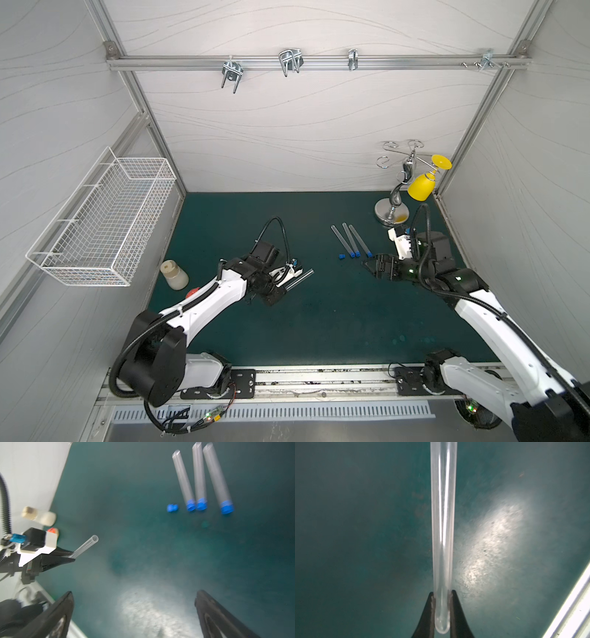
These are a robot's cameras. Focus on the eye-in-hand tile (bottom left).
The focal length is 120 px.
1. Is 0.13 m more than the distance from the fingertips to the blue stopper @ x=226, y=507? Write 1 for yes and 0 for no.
0
